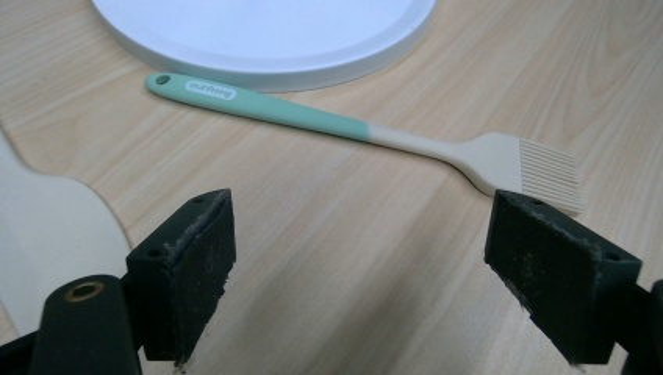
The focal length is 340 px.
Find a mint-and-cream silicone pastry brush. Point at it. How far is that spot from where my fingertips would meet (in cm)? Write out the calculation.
Where the fingertips would meet: pixel (360, 210), depth ≈ 11.4 cm
Mint-and-cream silicone pastry brush: pixel (505, 163), depth ≈ 14.8 cm
Forward = object depth - fingertip depth = 14.8 - 11.4 = 3.4 cm
Right of the fingertips ≈ 6.6 cm
Down from the fingertips ≈ -1.8 cm
Total distance = √(forward² + right² + down²) = √(3.4² + 6.6² + (-1.8)²) = 7.6 cm
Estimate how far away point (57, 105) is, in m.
0.155
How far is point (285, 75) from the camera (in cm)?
16.2
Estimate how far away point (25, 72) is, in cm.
16.4
